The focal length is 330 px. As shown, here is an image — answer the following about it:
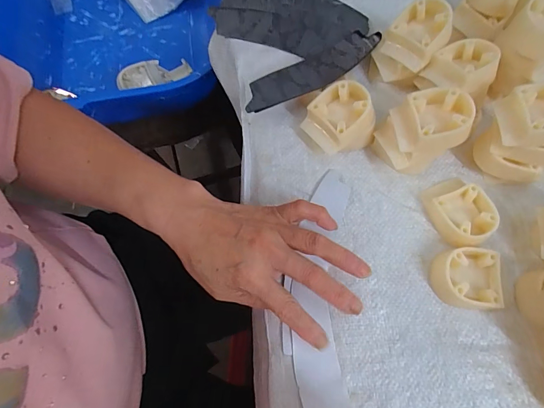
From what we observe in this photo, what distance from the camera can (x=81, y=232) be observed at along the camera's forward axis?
340 millimetres

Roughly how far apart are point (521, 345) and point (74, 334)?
0.334m

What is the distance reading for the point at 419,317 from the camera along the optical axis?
0.261m

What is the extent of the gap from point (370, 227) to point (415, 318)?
83 millimetres

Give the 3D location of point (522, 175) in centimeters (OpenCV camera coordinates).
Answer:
(21.7, -2.5, 26.7)

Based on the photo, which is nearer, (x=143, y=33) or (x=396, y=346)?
(x=396, y=346)

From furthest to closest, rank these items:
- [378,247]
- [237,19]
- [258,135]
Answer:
[237,19] > [258,135] > [378,247]

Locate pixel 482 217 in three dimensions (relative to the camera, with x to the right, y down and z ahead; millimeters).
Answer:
(179, 11, 266)

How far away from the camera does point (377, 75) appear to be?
345 millimetres

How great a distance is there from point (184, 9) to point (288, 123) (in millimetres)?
530

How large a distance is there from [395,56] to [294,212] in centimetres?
18.4

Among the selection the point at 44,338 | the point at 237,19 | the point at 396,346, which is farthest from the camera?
the point at 237,19

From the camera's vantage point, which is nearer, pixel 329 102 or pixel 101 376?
pixel 101 376

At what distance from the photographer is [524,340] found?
0.811ft

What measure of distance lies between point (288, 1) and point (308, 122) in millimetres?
155

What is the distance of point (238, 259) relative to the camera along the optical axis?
23.7 cm

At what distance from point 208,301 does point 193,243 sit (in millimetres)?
206

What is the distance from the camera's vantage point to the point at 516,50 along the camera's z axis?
0.273 meters

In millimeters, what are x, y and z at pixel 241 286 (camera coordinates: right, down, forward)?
(-20, 58, 236)

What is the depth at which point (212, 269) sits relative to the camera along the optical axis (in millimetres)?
246

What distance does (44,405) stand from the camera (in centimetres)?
22.0

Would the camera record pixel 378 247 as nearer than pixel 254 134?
Yes

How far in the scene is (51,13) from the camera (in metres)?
0.757
